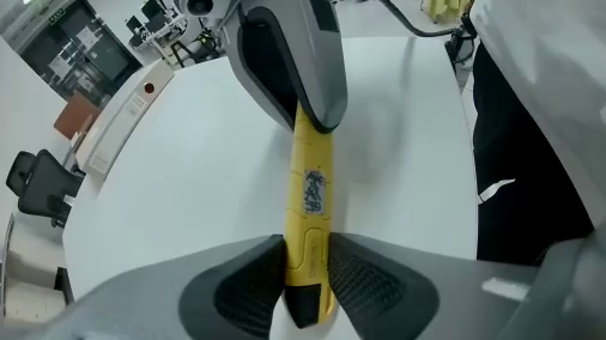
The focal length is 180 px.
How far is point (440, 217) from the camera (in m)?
0.098
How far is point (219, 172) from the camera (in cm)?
17.8
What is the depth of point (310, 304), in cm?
9.7
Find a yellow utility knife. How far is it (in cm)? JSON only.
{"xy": [310, 299], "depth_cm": 9.8}
